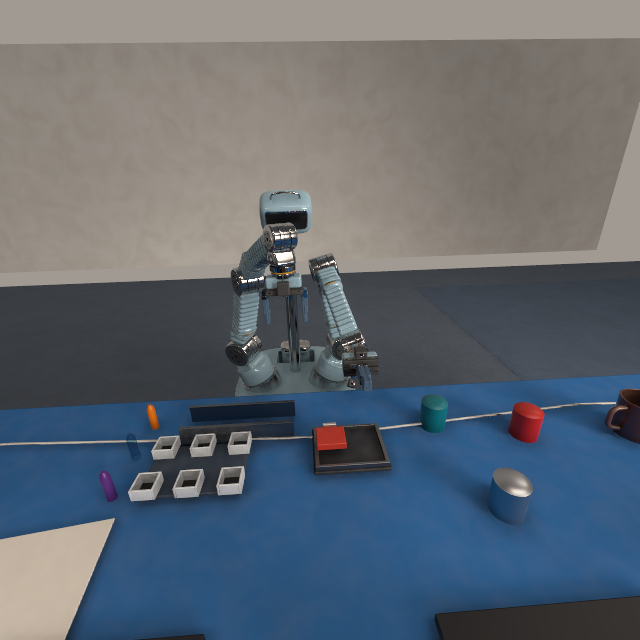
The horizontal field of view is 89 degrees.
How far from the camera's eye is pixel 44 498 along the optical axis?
0.626 m

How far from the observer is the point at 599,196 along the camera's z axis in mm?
6104

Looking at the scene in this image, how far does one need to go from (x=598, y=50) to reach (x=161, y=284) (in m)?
7.927

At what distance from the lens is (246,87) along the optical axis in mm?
5152

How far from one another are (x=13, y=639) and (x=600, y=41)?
27.608ft

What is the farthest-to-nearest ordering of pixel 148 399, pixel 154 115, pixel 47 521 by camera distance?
pixel 154 115
pixel 148 399
pixel 47 521

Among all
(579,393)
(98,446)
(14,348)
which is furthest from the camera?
(14,348)

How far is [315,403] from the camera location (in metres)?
0.881

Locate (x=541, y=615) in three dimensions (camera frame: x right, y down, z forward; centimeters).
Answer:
(28.8, 38.5, 42.1)

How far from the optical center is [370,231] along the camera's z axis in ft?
20.026

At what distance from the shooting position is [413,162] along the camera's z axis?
18.703 ft

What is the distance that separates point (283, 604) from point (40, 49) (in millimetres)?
7481

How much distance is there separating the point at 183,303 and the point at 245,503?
382.9 centimetres

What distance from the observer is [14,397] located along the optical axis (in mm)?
2241

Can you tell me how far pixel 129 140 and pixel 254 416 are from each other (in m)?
6.286

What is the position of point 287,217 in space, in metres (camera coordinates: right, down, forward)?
(-0.114, -0.360, 1.136)

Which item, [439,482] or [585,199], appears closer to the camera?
[439,482]

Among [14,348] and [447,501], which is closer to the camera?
[447,501]

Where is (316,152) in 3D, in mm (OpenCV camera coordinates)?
(-60, -2880, 5555)

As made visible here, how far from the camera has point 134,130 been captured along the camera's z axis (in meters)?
5.283

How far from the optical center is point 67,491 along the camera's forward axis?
0.640m

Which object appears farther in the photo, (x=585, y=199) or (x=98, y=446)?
(x=585, y=199)

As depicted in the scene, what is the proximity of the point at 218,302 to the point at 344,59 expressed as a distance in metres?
4.350
